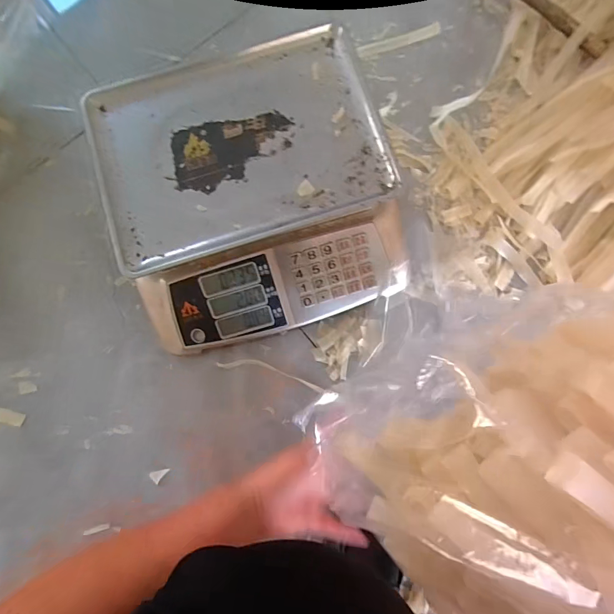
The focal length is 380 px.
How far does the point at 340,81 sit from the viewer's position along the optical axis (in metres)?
0.473

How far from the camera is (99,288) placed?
55.2 centimetres

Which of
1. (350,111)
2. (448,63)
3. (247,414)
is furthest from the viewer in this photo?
(448,63)

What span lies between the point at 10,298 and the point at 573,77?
2.839 feet

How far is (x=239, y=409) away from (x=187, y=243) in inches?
9.06

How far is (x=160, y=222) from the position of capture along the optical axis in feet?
1.496

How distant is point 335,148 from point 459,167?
209 millimetres

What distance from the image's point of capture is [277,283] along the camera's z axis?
488mm

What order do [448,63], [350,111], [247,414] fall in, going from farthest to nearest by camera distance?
[448,63] > [247,414] > [350,111]

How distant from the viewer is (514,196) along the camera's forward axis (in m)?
0.539

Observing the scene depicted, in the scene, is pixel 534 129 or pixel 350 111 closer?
pixel 350 111

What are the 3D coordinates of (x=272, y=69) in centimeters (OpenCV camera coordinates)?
(-4.3, -29.7, 48.1)

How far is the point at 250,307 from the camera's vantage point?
498 millimetres

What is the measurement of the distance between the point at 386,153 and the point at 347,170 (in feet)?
0.157

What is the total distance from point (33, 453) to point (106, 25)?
640 millimetres

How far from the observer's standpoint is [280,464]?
0.379 metres

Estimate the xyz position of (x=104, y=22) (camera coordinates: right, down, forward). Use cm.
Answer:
(-31.0, -43.5, 58.7)

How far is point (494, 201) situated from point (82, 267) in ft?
1.966

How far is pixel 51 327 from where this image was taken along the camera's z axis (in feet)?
1.786

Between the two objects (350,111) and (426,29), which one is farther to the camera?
(426,29)

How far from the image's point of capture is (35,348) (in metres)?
0.542

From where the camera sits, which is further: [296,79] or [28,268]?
[28,268]

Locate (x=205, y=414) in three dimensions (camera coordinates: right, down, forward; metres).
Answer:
(-0.138, 0.146, 0.521)
